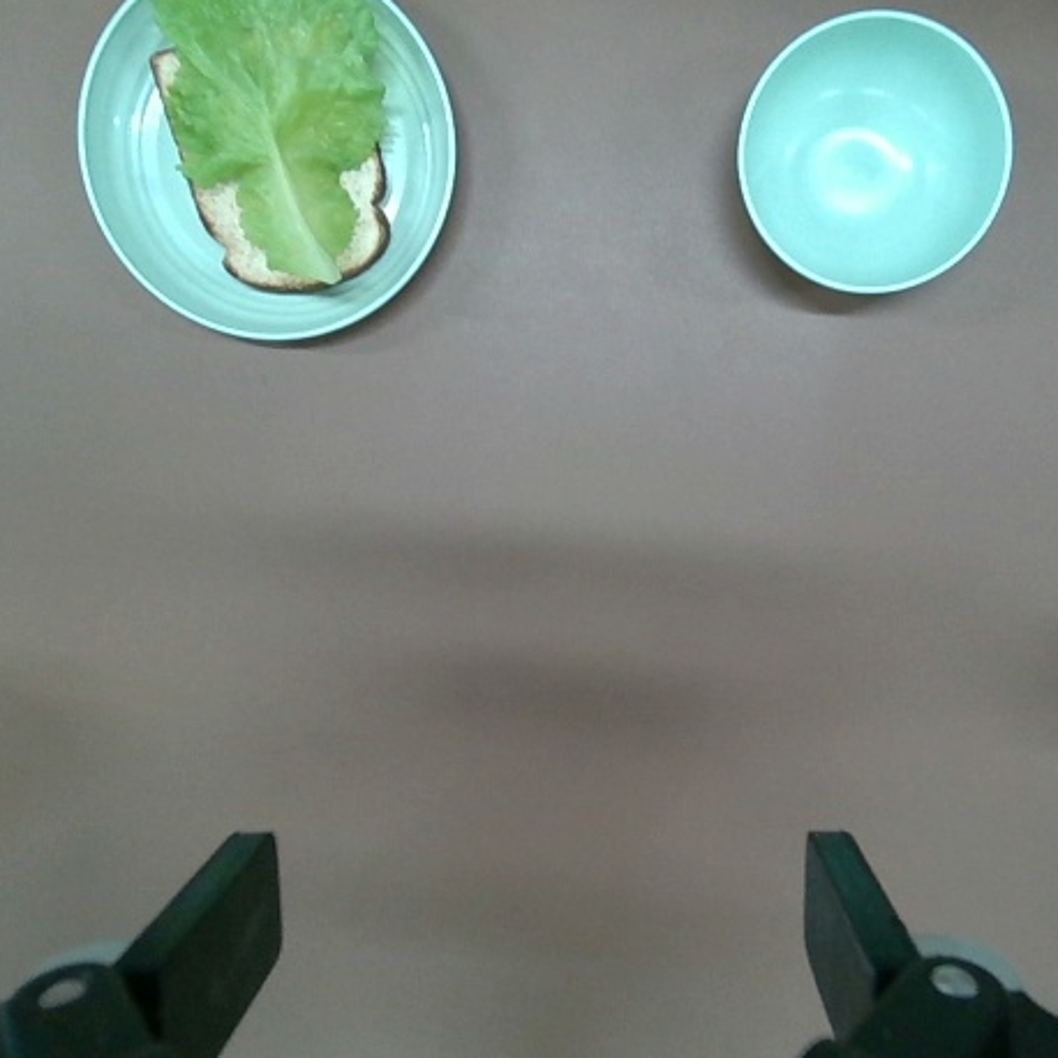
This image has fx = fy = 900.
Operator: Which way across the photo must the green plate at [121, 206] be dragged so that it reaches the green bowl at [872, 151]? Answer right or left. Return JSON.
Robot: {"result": "right"}
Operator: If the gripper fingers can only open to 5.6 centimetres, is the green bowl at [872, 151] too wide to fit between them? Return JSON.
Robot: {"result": true}
